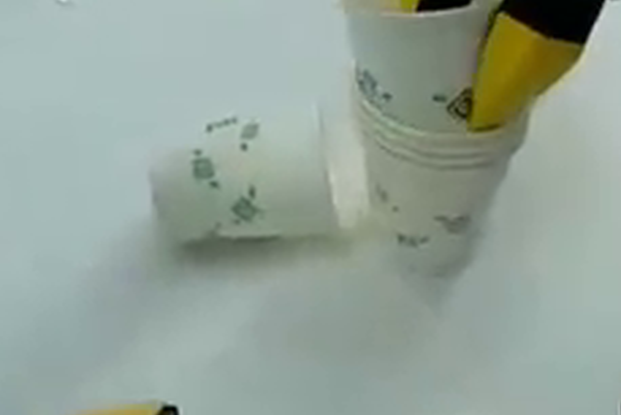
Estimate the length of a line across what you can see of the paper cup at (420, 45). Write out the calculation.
Real size ≈ 4.7 cm
Edges: (352, 40), (479, 50)
Size in pixels = √((479 - 352)² + (50 - 40)²) = 127 px
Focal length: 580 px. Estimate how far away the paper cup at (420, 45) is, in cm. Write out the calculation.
Distance = focal length × real size / size in pixels = 580 × 4.7 / 127 = 21.5 cm
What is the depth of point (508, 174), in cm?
32.8
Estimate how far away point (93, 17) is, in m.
0.44
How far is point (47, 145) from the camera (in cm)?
32.5
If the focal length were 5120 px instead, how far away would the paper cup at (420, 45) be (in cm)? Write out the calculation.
Distance = focal length × real size / size in pixels = 5120 × 4.7 / 127 = 189.5 cm
